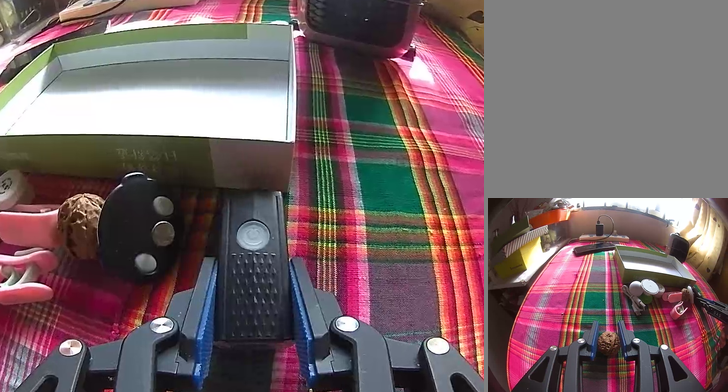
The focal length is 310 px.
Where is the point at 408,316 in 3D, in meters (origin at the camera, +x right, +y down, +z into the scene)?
(0.074, 0.054, 0.113)

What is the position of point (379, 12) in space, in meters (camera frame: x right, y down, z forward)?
(0.121, -0.163, 0.214)

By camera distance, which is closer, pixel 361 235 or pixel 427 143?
pixel 361 235

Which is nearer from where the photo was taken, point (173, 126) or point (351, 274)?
point (351, 274)

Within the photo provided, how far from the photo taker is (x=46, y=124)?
207 mm

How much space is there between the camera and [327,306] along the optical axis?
0.282 ft

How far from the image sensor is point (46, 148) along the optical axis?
15.0 centimetres

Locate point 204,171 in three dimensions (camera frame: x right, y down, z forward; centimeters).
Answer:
(-1.8, -1.2, 14.8)

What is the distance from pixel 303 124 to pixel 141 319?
150 millimetres

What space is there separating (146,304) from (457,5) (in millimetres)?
579

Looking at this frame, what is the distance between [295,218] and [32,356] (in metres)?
0.149

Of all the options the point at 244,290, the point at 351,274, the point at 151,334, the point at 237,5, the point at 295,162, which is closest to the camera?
the point at 151,334

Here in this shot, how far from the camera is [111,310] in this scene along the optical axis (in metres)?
0.121

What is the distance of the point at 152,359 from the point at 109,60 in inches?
10.92

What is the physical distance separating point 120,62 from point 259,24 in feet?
0.450

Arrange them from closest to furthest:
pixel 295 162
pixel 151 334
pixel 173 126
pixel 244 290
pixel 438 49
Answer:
pixel 151 334
pixel 244 290
pixel 295 162
pixel 173 126
pixel 438 49

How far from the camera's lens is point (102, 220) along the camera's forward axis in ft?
0.368

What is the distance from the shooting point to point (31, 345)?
0.353 ft

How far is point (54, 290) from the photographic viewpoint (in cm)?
12.6

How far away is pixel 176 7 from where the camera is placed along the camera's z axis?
0.380m

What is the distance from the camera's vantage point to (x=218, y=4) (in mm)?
375

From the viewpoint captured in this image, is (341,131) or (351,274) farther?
(341,131)

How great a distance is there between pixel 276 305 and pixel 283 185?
0.217 feet
